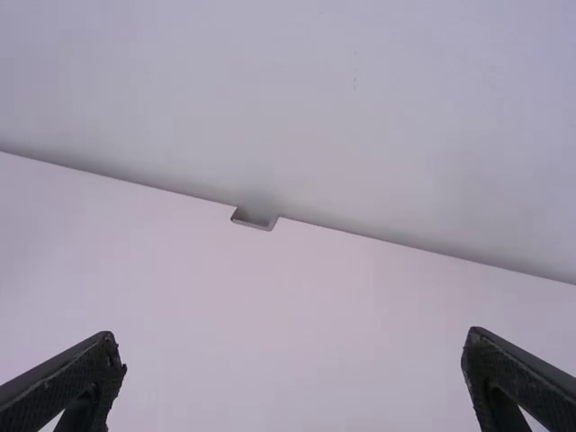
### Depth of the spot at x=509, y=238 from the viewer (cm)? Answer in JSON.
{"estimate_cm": 44.0}

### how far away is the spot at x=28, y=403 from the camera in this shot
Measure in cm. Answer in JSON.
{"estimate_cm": 6.4}

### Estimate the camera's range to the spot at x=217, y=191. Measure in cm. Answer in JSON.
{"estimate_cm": 55.3}

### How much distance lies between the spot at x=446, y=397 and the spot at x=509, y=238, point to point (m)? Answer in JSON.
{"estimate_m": 0.221}

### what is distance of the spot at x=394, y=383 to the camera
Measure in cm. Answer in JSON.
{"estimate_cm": 34.3}

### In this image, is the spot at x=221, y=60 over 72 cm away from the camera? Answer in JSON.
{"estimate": false}

